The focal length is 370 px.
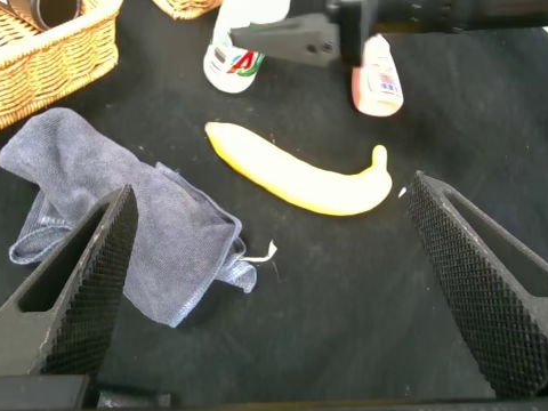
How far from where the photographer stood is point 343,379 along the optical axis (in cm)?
28.9

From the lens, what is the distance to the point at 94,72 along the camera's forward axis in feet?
0.976

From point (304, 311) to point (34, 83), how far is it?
0.269m

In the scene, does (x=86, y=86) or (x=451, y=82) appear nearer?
(x=86, y=86)

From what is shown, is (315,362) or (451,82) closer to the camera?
(315,362)

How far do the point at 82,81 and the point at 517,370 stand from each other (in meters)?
0.329

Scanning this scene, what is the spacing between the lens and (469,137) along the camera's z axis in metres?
0.465

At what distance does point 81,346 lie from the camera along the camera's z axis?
7.7 cm

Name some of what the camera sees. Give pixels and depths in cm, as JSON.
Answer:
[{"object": "grey cloth", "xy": [170, 248], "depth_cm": 23.2}]

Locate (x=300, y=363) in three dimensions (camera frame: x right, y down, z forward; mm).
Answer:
(20, 120, 282)

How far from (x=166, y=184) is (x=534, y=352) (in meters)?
0.226

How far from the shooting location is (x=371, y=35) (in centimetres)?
26.8

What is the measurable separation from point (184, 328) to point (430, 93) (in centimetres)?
40.4

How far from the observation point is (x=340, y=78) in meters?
0.430

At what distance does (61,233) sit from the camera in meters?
0.243

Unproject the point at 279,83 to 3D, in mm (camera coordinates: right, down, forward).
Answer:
(5, -130, 394)

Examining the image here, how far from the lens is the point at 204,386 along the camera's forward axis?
25.0 centimetres

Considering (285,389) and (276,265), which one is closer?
(285,389)
